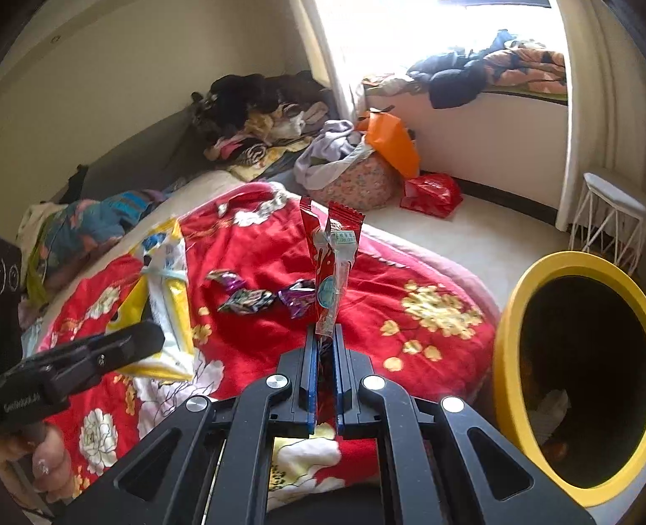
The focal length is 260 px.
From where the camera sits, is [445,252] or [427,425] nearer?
[427,425]

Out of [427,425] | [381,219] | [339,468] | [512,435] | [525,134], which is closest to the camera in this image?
[427,425]

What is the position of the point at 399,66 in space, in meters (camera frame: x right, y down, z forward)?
(0.578, -1.499, 1.474)

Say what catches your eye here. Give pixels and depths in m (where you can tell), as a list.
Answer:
- red wrapper (332, 261): 0.116 m
- yellow bin (577, 370)
- white wire stool (610, 219)
- orange bag (390, 144): 1.303 m
- red bag (431, 194): 1.287 m

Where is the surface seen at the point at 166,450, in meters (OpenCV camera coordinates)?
(-0.043, 0.050, 0.046)

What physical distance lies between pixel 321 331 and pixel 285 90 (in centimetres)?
190.6

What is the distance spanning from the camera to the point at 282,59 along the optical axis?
2.000 meters

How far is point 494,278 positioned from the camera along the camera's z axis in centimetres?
87.0

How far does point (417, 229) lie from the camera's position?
4.097 ft

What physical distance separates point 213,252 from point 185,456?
1.519ft

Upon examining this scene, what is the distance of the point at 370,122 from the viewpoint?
4.168 ft

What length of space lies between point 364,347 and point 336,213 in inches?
6.15

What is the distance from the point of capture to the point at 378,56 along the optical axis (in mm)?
1557

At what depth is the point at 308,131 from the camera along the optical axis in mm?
1643

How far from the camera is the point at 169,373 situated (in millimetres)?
110

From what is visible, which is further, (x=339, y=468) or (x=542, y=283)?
(x=542, y=283)

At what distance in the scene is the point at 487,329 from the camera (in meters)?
0.233

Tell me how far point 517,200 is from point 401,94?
3.089 ft
